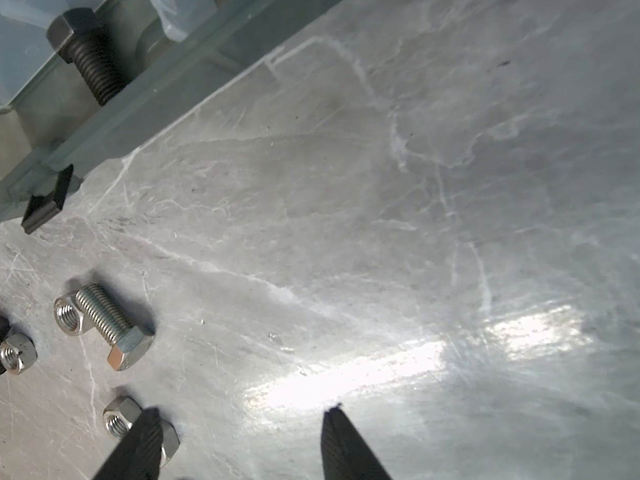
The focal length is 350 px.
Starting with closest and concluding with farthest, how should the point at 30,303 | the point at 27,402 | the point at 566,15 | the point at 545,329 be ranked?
the point at 566,15, the point at 545,329, the point at 30,303, the point at 27,402

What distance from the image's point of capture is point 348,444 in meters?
0.083

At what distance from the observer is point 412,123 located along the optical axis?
14.1 centimetres

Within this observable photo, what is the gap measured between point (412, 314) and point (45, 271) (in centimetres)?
22.5

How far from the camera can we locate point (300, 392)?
0.179 meters

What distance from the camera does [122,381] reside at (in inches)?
8.16

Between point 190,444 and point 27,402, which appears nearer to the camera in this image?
point 190,444

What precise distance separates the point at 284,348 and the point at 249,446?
0.064 meters

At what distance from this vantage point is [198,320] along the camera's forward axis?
18.3cm

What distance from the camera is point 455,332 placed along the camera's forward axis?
0.157m

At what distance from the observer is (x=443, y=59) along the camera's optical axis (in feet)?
0.442

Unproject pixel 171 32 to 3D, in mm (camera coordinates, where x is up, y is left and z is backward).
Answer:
(56, 43, -92)

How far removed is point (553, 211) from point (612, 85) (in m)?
0.039

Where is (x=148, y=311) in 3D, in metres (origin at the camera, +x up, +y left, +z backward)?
(-0.039, 0.101, -0.189)

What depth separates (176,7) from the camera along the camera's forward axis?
0.098 meters

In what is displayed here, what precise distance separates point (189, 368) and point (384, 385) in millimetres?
105
